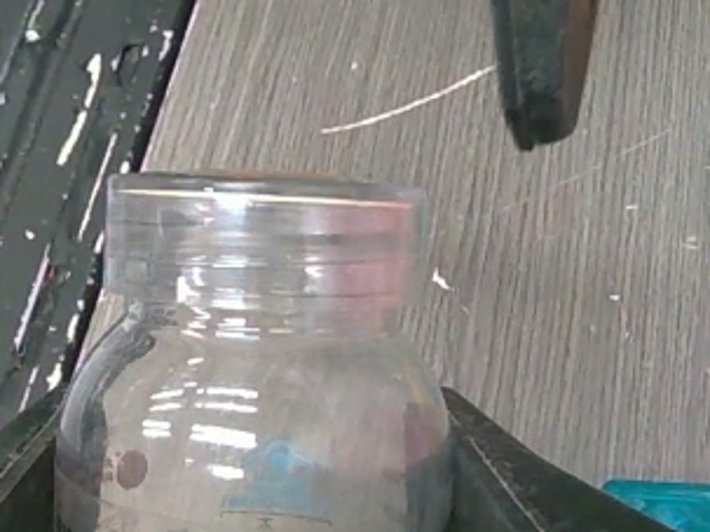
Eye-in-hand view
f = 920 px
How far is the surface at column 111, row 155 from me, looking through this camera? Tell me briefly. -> The surface at column 111, row 155 lies at roughly 33.8 centimetres from the camera.
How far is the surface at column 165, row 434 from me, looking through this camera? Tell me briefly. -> The surface at column 165, row 434 lies at roughly 9.6 centimetres from the camera.
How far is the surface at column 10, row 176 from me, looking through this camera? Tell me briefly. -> The surface at column 10, row 176 lies at roughly 33.3 centimetres from the camera.
